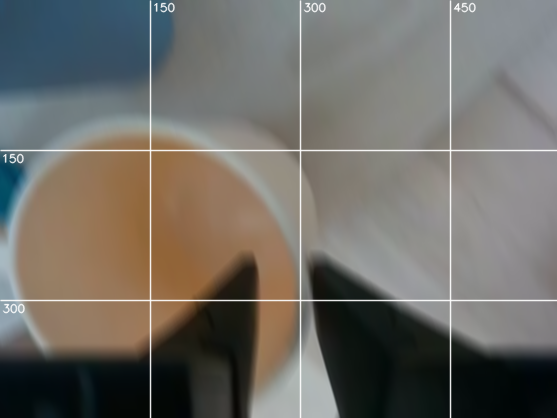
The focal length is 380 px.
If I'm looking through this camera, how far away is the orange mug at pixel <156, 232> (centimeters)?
16.3

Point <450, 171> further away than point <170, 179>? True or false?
true

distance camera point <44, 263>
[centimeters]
11.2

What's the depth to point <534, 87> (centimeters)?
19.2

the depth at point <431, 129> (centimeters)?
16.3

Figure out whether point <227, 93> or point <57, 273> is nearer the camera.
point <57, 273>

